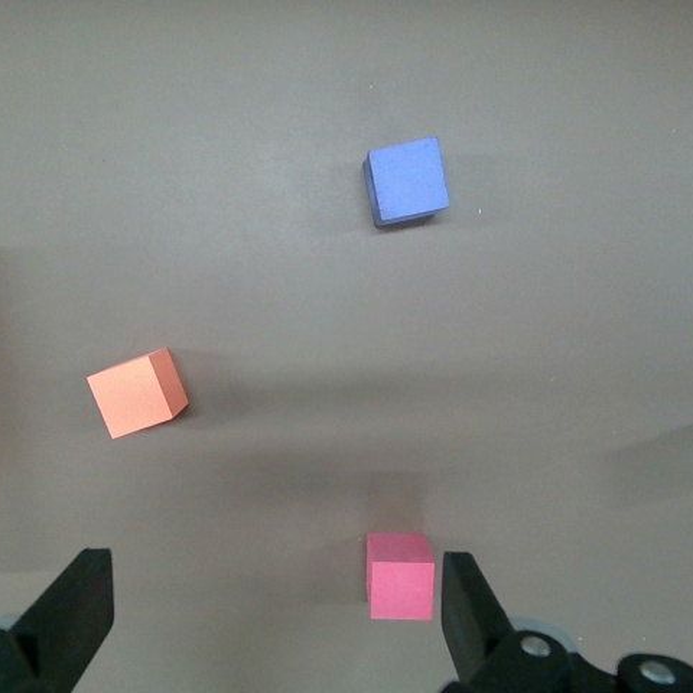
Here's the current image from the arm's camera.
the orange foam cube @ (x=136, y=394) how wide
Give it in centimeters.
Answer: Roughly 7.8 centimeters
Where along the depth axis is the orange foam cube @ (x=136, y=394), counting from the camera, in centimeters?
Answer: Roughly 49.2 centimeters
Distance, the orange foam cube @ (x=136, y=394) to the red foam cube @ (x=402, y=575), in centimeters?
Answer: Roughly 29.3 centimeters
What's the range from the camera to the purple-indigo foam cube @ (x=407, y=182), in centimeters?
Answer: Roughly 46.3 centimeters
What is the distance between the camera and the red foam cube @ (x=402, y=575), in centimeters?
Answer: Roughly 51.7 centimeters
